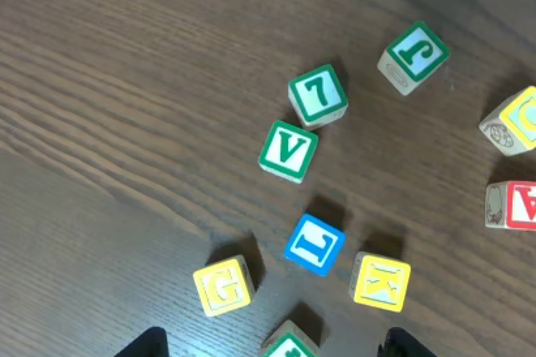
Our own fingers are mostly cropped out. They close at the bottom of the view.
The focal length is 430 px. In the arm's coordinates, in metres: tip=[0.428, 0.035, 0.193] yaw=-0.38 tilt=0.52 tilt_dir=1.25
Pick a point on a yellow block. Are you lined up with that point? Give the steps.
Yellow block: pixel (222, 279)
Going straight down, the gripper lands at: (279, 269)
Error right in the image ≈ -0.035 m
Error up in the image ≈ -0.003 m
Image right, in the arm's axes = (cos(yaw), sin(yaw)) = (cos(-0.38), sin(-0.38)) = (0.929, -0.371)
Image up, in the arm's axes = (-sin(yaw), cos(yaw)) = (0.371, 0.929)
Move = error right × image right + error up × image up = -0.035 × (0.929, -0.371) + (-0.003) × (0.371, 0.929) = (-0.034, 0.010) m
Target = tip + move = (0.428, 0.035) + (-0.034, 0.010) = (0.394, 0.045) m
Length of the move = √((-0.034)² + 0.010²) = 0.035 m
Lined up (within 0.02 m)? 0.035 ≥ 0.02, so no
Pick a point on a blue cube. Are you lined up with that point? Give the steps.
Blue cube: pixel (314, 245)
Going straight down, the gripper lands at: (279, 269)
Error right in the image ≈ 0.023 m
Error up in the image ≈ 0.018 m
Image right, in the arm's axes = (cos(yaw), sin(yaw)) = (cos(-0.38), sin(-0.38)) = (0.929, -0.371)
Image up, in the arm's axes = (-sin(yaw), cos(yaw)) = (0.371, 0.929)
Move = error right × image right + error up × image up = 0.023 × (0.929, -0.371) + 0.018 × (0.371, 0.929) = (0.028, 0.008) m
Target = tip + move = (0.428, 0.035) + (0.028, 0.008) = (0.456, 0.043) m
Length of the move = √(0.028² + 0.008²) = 0.029 m
Lined up (within 0.02 m)? 0.029 ≥ 0.02, so no
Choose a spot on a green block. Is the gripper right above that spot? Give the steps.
Green block: pixel (288, 149)
Going straight down, the gripper lands at: (279, 269)
Error right in the image ≈ 0.007 m
Error up in the image ≈ 0.078 m
Image right, in the arm's axes = (cos(yaw), sin(yaw)) = (cos(-0.38), sin(-0.38)) = (0.929, -0.371)
Image up, in the arm's axes = (-sin(yaw), cos(yaw)) = (0.371, 0.929)
Move = error right × image right + error up × image up = 0.007 × (0.929, -0.371) + 0.078 × (0.371, 0.929) = (0.035, 0.070) m
Target = tip + move = (0.428, 0.035) + (0.035, 0.070) = (0.463, 0.105) m
Length of the move = √(0.035² + 0.070²) = 0.078 m
Lined up (within 0.02 m)? 0.078 ≥ 0.02, so no
